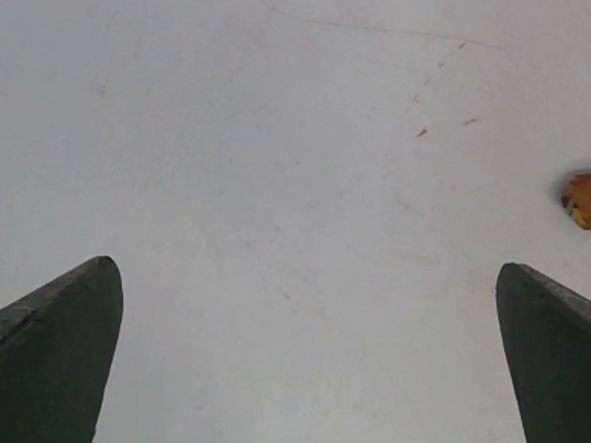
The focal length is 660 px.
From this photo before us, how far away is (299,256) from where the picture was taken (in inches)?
13.57

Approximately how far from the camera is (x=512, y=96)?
0.38 metres

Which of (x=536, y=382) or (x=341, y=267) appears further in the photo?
(x=341, y=267)

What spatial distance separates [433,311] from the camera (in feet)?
1.15

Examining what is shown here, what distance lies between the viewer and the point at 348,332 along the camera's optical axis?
13.42 inches

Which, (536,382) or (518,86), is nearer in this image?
(536,382)

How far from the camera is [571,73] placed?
38.9cm

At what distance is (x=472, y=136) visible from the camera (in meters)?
0.37

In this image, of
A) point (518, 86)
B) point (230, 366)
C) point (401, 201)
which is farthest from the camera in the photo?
point (518, 86)

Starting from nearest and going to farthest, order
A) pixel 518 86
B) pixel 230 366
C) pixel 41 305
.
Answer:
pixel 41 305 → pixel 230 366 → pixel 518 86

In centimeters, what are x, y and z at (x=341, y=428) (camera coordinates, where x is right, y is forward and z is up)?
(2.4, 33.1, -10.4)

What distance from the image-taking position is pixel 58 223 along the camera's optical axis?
0.33 metres

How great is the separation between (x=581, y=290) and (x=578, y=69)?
135 mm

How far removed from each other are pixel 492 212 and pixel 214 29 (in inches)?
7.33

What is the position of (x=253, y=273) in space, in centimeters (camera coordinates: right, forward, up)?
(-2.1, 34.0, -2.7)

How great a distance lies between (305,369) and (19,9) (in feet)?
0.80

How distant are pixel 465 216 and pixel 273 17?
15.6 centimetres

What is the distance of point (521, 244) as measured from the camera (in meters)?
0.36

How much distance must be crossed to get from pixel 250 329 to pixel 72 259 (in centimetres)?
9.5

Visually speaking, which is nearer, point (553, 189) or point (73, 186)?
point (73, 186)

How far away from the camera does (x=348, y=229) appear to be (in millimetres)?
351

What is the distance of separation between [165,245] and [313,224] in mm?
77

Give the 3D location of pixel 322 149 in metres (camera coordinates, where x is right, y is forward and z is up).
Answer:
(0.015, 0.358, 0.039)
